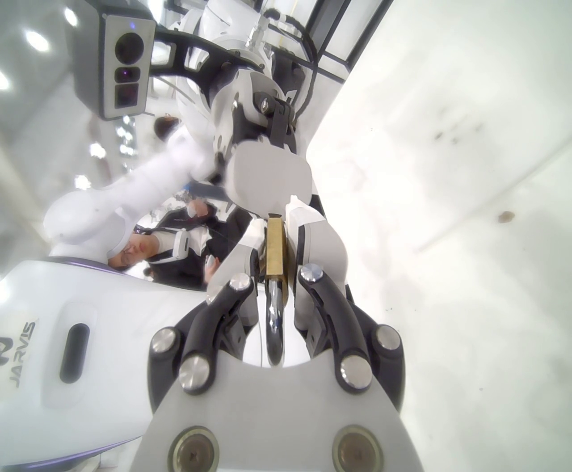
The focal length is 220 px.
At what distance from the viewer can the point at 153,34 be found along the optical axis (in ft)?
0.387

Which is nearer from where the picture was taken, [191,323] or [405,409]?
[191,323]

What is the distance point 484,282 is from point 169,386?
0.285 meters

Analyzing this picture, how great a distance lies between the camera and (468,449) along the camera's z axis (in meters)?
0.195

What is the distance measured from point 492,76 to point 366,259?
0.281 m

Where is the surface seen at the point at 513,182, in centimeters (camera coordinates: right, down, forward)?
(22.6, -4.6, 19.6)

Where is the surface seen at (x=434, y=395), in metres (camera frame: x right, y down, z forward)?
(0.179, 0.196, 0.239)

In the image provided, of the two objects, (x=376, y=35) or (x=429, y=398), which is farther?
(x=376, y=35)

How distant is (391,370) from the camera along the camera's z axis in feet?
0.210

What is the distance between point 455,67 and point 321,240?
0.329 meters

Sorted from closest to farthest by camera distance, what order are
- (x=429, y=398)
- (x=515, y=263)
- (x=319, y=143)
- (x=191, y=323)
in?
(x=191, y=323) → (x=515, y=263) → (x=429, y=398) → (x=319, y=143)

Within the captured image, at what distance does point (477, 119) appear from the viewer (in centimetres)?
22.7

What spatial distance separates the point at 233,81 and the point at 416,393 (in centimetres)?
39.7

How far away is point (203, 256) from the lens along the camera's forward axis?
1194 millimetres

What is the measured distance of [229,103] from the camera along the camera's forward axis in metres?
0.171

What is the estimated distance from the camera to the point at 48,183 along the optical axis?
307.3cm

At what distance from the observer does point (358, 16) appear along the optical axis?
833mm
